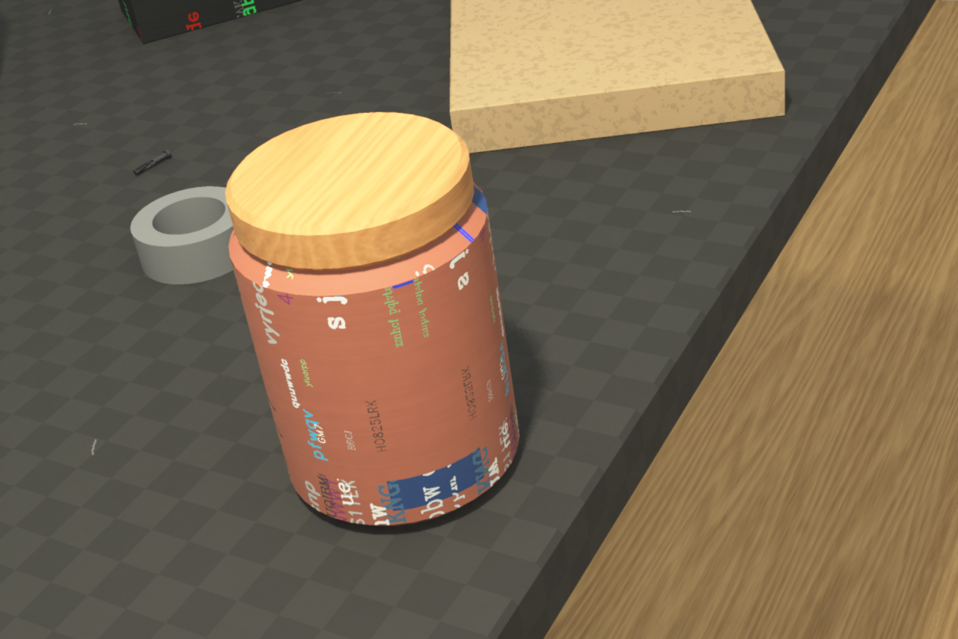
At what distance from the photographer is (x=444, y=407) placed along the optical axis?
411 millimetres

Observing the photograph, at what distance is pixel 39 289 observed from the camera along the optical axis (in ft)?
1.945

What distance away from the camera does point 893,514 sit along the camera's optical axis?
173.7cm

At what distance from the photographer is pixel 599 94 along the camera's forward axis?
2.065 feet

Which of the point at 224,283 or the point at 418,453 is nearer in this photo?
the point at 418,453

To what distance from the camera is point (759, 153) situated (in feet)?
2.006

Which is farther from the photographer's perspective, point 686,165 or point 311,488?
point 686,165

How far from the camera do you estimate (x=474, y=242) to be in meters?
0.398

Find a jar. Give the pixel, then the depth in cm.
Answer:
(376, 315), 38.6 cm

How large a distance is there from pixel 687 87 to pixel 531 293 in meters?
0.150

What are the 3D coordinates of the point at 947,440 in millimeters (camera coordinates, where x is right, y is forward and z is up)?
(630, 1838, -163)

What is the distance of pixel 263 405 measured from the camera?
50.2 centimetres

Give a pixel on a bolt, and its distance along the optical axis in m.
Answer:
[153,161], 0.676 m

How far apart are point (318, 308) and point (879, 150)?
2.286 meters

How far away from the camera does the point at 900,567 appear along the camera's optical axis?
1661 millimetres

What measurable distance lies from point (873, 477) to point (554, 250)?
134.6 centimetres

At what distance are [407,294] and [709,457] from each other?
1.535 metres

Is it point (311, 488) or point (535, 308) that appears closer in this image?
point (311, 488)

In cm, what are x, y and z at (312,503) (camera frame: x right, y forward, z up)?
(-5.4, 44.1, -6.0)
